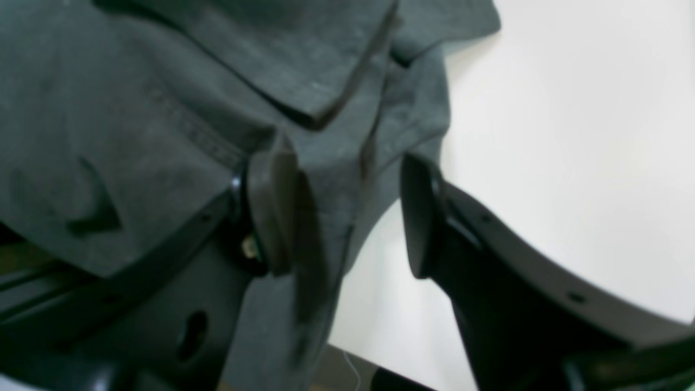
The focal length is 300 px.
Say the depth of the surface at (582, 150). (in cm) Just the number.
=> 17.0
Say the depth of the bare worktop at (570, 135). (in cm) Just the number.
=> 16.9
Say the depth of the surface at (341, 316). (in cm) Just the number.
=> 16.6
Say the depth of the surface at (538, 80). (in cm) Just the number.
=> 16.6
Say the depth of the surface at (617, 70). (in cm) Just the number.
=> 16.9
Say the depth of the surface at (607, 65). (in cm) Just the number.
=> 16.8
